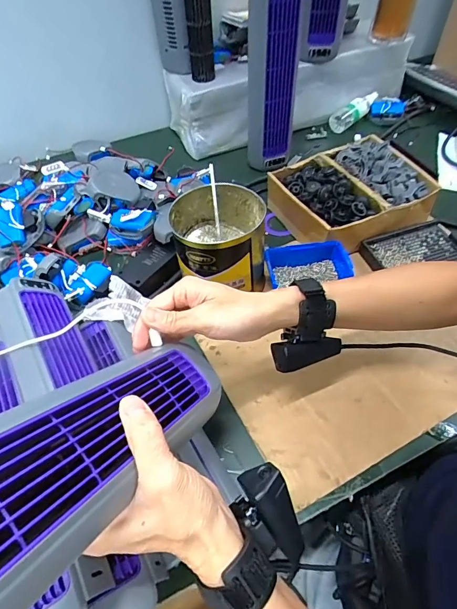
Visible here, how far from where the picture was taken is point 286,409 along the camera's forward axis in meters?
0.444

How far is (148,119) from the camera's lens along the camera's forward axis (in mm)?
884

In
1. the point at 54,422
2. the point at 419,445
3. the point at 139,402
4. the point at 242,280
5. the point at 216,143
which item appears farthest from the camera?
the point at 216,143

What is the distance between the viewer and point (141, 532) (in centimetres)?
23.1

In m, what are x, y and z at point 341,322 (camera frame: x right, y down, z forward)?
(0.113, 0.018, 0.383)

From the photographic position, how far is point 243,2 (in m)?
0.755

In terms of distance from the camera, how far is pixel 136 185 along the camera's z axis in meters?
0.650

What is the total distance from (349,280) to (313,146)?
536mm

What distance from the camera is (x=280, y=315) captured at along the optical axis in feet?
1.162

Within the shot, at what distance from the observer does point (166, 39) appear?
700mm

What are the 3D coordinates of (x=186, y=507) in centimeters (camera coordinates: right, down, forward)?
(-2.5, 12.3, 23.2)

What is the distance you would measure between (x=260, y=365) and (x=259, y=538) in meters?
0.222

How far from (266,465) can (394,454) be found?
187 mm

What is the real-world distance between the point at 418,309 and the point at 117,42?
795 millimetres

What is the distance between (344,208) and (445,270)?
21.6 cm

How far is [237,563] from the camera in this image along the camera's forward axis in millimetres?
244

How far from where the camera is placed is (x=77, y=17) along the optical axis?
34.86 inches

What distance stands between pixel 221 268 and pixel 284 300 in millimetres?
141

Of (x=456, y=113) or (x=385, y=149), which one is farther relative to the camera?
(x=456, y=113)

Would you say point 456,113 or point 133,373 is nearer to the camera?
point 133,373

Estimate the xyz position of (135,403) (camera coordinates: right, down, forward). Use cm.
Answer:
(-5.9, 6.3, 24.5)

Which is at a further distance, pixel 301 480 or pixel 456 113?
pixel 456 113

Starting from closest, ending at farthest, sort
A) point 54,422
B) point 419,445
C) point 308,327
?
1. point 54,422
2. point 308,327
3. point 419,445
